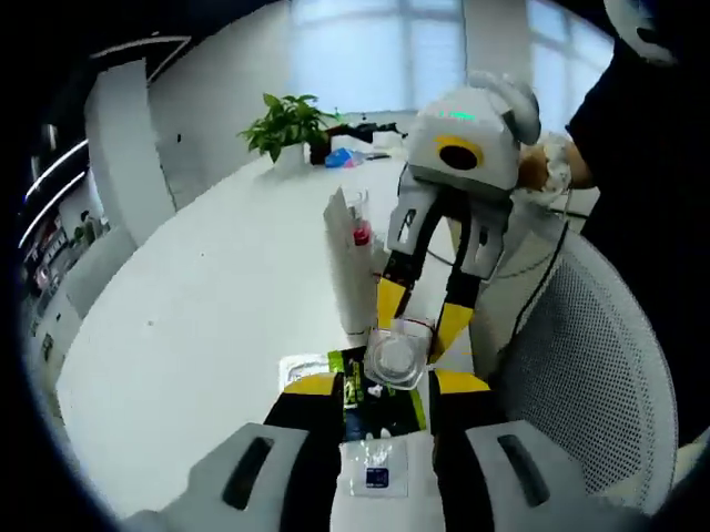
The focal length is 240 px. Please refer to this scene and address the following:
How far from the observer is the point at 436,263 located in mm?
398

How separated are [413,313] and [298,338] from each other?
161 mm

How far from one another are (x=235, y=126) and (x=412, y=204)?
2.62m

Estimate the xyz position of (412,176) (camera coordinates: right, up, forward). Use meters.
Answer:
(0.026, 0.073, 0.168)

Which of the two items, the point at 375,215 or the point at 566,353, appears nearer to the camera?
the point at 566,353

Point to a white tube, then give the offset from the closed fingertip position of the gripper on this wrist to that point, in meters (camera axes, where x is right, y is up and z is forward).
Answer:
[350,266], offset (-0.021, 0.056, 0.076)

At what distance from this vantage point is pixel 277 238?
49.4cm

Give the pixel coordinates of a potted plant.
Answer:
(291, 124)

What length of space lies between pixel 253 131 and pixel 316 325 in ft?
2.98

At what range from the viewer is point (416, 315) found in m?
0.32

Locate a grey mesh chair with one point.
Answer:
(605, 355)

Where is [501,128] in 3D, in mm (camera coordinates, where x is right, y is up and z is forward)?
(64, 74, 91)

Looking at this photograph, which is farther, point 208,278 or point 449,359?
point 208,278

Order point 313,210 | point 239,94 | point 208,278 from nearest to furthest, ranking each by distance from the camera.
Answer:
point 208,278, point 313,210, point 239,94

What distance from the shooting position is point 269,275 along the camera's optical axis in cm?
39.8

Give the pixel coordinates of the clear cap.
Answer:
(394,355)

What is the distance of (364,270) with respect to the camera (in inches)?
9.17

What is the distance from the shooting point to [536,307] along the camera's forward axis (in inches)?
8.53

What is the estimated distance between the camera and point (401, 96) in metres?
1.64

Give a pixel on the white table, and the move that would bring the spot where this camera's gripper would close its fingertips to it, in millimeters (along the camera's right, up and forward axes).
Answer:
(211, 299), offset (-307, 0, 231)

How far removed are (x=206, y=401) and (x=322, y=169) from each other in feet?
3.03

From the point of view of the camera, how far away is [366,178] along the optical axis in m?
0.75
